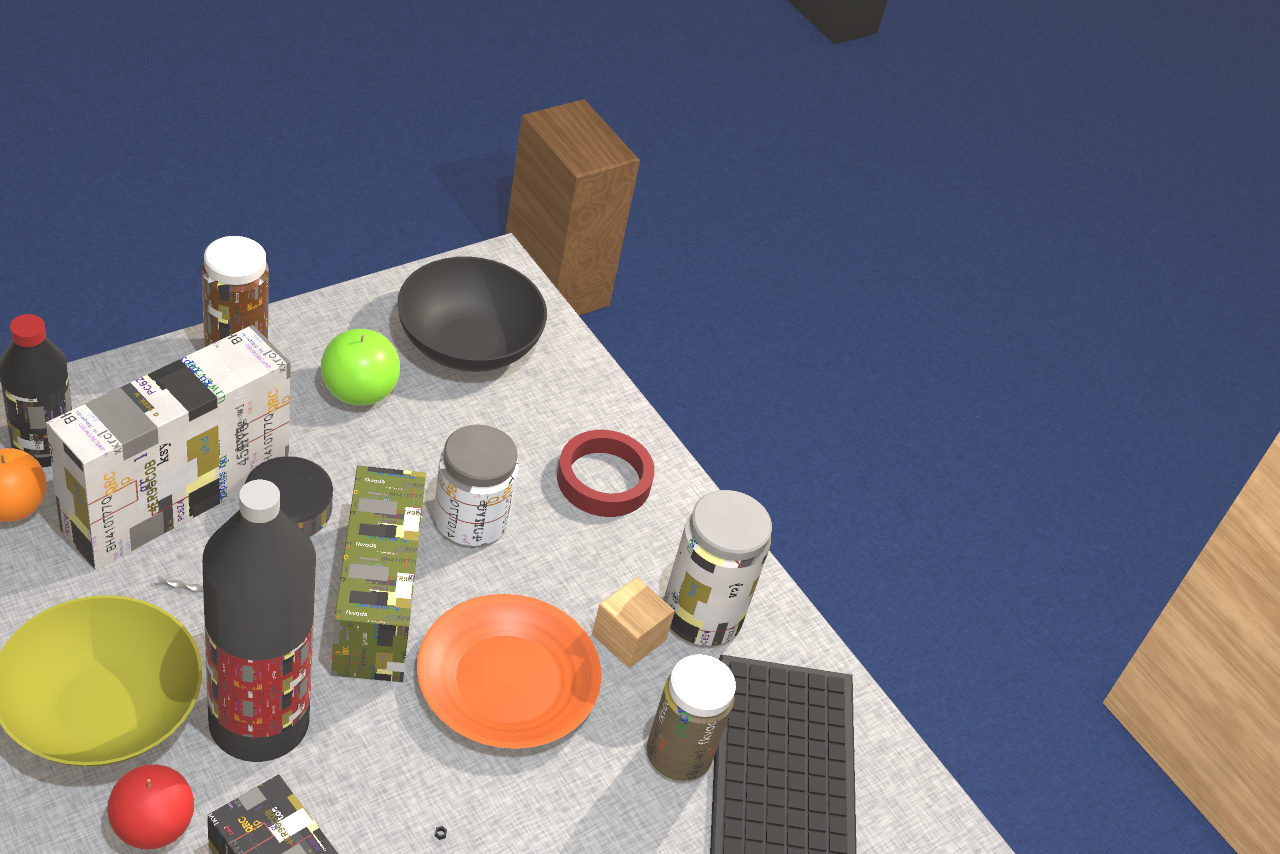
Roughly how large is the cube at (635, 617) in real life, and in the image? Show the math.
True size ~ 7.0 cm
Edges: (608, 648), (657, 595)
Size in the image = sqrt((657 - 608)**2 + (648 - 595)**2) = 72 px
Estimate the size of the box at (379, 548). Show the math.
True size ~ 19.9 cm
Edges: (365, 678), (388, 469)
Size in the image = sqrt((388 - 365)**2 + (678 - 469)**2) = 210 px
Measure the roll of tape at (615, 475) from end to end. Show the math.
True size ~ 9.8 cm
Edges: (559, 461), (651, 484)
Size in the image = sqrt((651 - 559)**2 + (484 - 461)**2) = 95 px
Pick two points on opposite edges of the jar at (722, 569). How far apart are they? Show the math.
True size ~ 8.0 cm
Edges: (676, 554), (757, 581)
Size in the image = sqrt((757 - 676)**2 + (581 - 554)**2) = 85 px
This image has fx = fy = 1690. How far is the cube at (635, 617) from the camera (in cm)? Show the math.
Depth = focal length * true size / size in the image = 1690 * 7.0 / 72 = 164.3 cm
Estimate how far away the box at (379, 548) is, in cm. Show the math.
Depth = focal length * true size / size in the image = 1690 * 19.9 / 210 = 160.1 cm
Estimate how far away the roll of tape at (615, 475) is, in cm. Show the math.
Depth = focal length * true size / size in the image = 1690 * 9.8 / 95 = 174.3 cm
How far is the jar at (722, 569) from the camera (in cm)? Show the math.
Depth = focal length * true size / size in the image = 1690 * 8.0 / 85 = 159.1 cm
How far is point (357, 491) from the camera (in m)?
1.585
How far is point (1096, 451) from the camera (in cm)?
317.0
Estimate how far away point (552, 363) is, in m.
1.868
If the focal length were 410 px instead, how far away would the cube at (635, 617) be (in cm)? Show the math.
Depth = focal length * true size / size in the image = 410 * 7.0 / 72 = 39.9 cm
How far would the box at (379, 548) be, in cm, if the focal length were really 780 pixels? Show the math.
Depth = focal length * true size / size in the image = 780 * 19.9 / 210 = 73.9 cm
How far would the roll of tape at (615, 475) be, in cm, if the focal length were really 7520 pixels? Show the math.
Depth = focal length * true size / size in the image = 7520 * 9.8 / 95 = 775.7 cm
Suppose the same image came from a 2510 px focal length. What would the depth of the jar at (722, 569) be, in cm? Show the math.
Depth = focal length * true size / size in the image = 2510 * 8.0 / 85 = 236.2 cm
